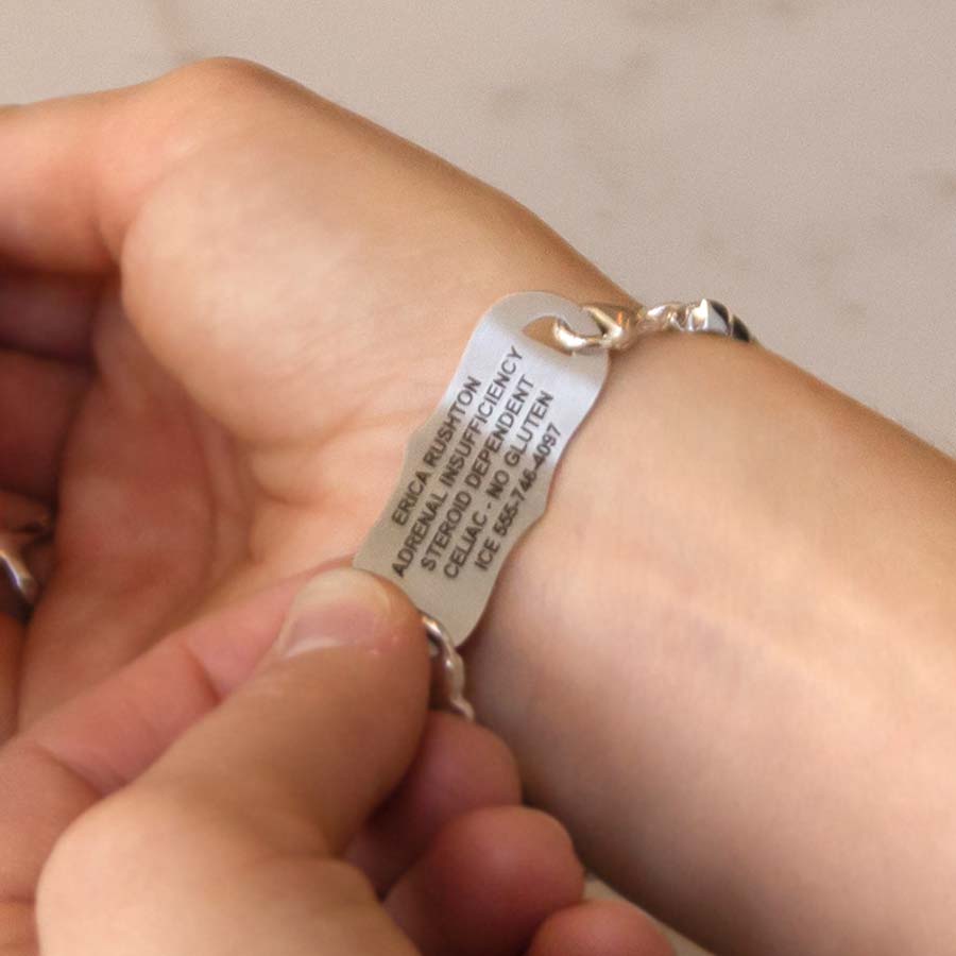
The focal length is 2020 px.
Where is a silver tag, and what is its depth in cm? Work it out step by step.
Location: (482, 461)
Opposite edges: (415, 604), (565, 299)
Span in the image = sqrt((565 - 415)^2 + (604 - 299)^2) = 340 px
Actual span ≈ 4.2 cm
Distance = focal length * actual span / span in the image = 2020 * 4.2 / 340 = 25.0 cm
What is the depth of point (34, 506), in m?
0.302
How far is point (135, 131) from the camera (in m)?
0.284
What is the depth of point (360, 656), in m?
0.214
